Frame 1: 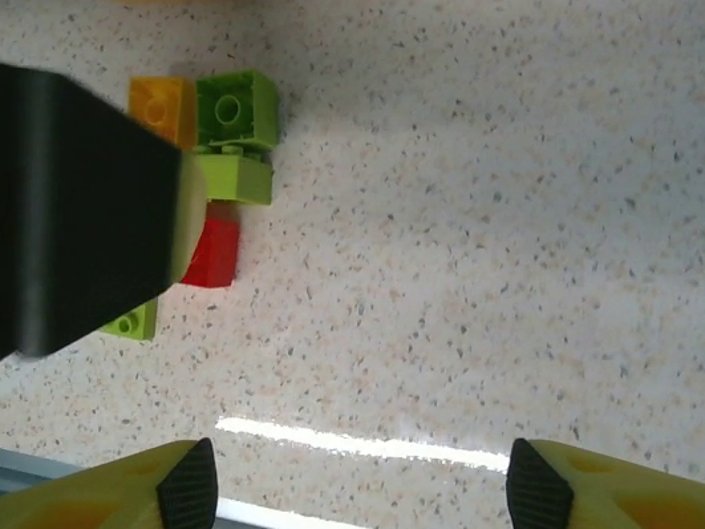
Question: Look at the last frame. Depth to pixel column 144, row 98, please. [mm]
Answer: 253 millimeters

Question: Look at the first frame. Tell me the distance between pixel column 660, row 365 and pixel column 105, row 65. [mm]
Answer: 307 millimeters

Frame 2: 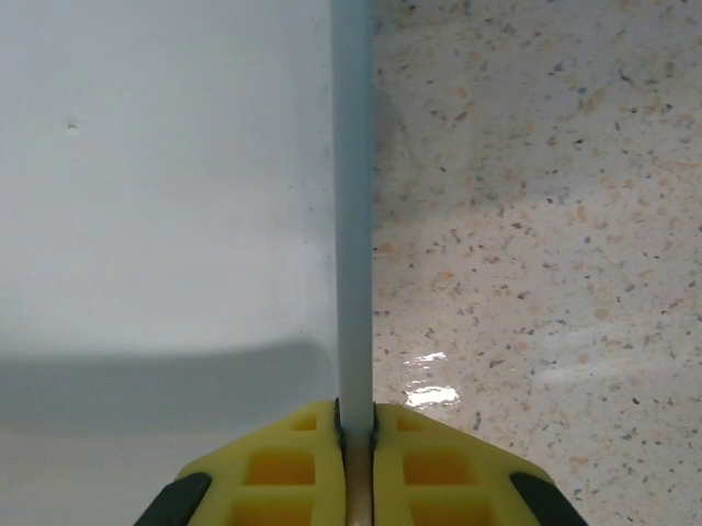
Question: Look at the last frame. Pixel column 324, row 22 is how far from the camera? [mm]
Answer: 115 millimeters

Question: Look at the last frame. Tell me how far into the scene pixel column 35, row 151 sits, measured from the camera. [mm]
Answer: 123 millimeters

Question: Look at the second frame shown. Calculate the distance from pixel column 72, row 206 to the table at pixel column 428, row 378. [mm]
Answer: 127 millimeters

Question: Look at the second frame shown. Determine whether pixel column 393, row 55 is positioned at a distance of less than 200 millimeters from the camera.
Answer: Yes

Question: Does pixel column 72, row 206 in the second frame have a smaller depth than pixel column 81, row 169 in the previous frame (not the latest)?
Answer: No

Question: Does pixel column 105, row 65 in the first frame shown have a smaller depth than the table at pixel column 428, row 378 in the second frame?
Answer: No

